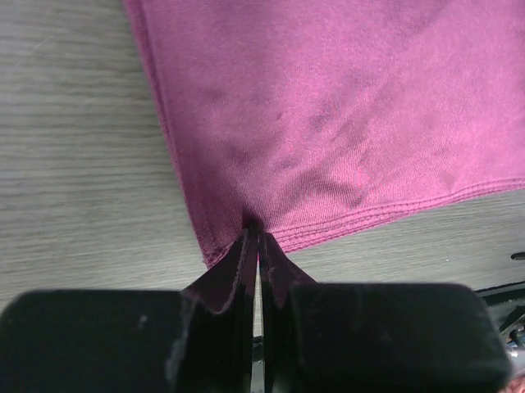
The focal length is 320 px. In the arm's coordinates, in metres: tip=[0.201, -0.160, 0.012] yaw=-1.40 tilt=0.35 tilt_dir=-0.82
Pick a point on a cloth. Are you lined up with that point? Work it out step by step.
Cloth: at (321, 120)
Spot straight below the gripper: (253, 232)
Gap right in the picture ≈ 0.026 m
Gap up in the picture ≈ 0.055 m
Picture right, in the arm's axes = (cos(yaw), sin(yaw)) = (cos(-1.40), sin(-1.40)) = (0.170, -0.985)
Picture up, in the arm's axes = (-sin(yaw), cos(yaw)) = (0.985, 0.170)
Move = gap right × picture right + gap up × picture up = 0.026 × (0.170, -0.985) + 0.055 × (0.985, 0.170) = (0.059, -0.016) m
Goal = tip + move = (0.201, -0.160) + (0.059, -0.016) = (0.260, -0.176) m
Length of the move = √(0.059² + (-0.016)²) = 0.061 m
Lined up (within 0.02 m)? 0.061 ≥ 0.02, so no
